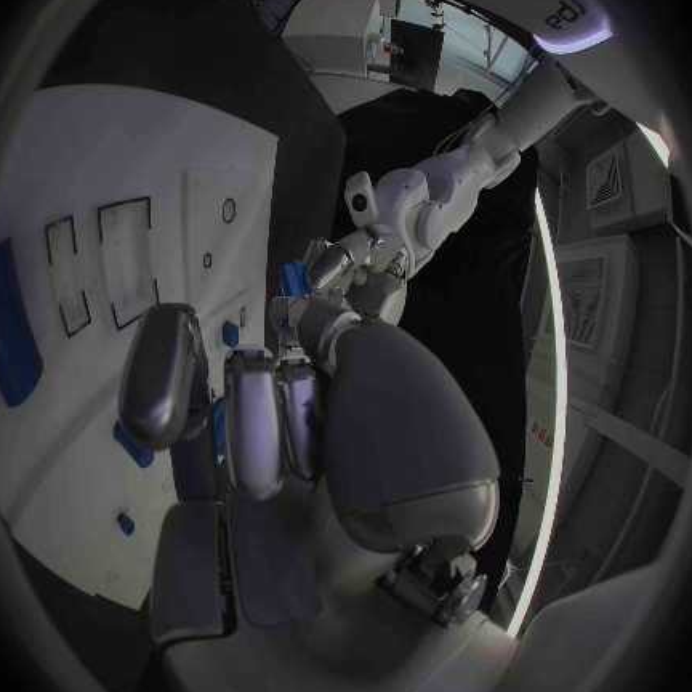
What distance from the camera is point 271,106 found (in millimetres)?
195

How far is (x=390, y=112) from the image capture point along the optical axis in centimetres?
88.7

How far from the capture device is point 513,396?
0.82 m

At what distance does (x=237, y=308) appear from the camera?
269 millimetres

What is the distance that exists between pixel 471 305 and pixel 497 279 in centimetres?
25.4

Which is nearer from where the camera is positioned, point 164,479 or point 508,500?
point 164,479

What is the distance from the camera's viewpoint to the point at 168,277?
148mm

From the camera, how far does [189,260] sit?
0.546ft

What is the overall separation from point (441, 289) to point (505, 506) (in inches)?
33.65

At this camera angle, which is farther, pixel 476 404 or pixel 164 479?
pixel 476 404

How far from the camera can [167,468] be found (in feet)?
0.61

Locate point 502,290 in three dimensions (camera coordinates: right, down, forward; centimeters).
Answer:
(77.8, -21.3, 90.0)

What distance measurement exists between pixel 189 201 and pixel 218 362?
16.8 cm

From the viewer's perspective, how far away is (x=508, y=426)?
0.79m

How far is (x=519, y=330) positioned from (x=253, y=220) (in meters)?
1.21

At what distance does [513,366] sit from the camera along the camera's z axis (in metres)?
0.85

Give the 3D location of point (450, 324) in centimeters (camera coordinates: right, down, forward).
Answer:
(41.6, -6.6, 79.8)

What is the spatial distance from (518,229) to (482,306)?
1.784 ft

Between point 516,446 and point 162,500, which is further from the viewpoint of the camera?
point 516,446

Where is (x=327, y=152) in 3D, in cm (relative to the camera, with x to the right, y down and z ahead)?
(-4.0, -36.1, 42.5)

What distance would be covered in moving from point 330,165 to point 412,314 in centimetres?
49.8
